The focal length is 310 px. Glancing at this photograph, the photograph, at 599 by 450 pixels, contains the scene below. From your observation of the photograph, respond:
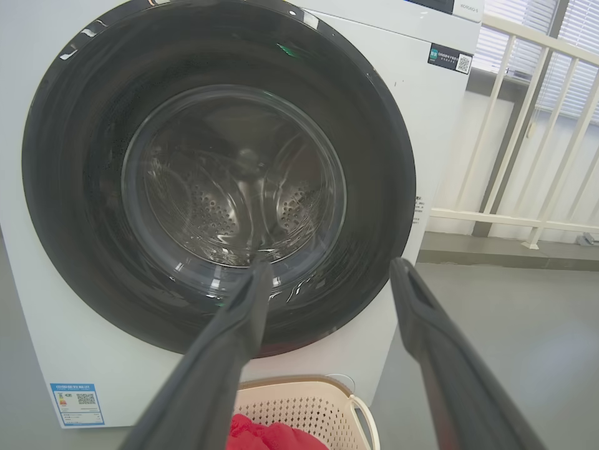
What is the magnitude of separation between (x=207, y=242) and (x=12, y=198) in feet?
0.798

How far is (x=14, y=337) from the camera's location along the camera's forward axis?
69.6cm

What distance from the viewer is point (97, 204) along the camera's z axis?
1.390 ft

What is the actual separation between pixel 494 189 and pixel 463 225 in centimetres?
24.3

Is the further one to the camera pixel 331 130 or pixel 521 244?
pixel 521 244

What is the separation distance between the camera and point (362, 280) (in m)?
0.485

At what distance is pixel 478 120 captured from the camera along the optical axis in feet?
4.462

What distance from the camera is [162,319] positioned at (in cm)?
46.7

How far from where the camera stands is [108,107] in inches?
14.92

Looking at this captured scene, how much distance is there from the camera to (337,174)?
466mm

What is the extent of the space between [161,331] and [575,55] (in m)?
1.860

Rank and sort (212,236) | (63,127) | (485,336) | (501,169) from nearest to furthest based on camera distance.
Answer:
(63,127) → (212,236) → (485,336) → (501,169)

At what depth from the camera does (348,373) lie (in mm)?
584

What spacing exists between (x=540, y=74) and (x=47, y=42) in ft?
5.627

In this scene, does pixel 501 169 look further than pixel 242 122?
Yes

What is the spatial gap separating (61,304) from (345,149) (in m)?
0.468

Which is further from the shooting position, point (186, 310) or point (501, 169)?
point (501, 169)

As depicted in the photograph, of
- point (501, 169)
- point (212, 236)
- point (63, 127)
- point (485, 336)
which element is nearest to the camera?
point (63, 127)

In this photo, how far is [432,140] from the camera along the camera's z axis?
1.410 feet

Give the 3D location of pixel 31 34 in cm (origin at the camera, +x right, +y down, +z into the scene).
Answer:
(-28.6, -20.3, 34.1)

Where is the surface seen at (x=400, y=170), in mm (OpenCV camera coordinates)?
(142, -76, 419)

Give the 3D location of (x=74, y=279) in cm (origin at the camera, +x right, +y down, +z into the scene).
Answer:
(-29.3, 7.2, 41.5)

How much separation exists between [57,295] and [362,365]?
516mm
